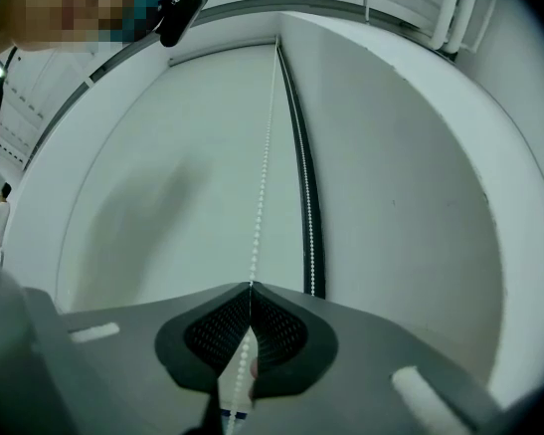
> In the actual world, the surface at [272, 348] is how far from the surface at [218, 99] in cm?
Approximately 55.6 centimeters
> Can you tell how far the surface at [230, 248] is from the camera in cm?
Approximately 22.9 centimeters
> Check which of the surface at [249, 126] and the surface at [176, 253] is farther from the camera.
The surface at [249, 126]
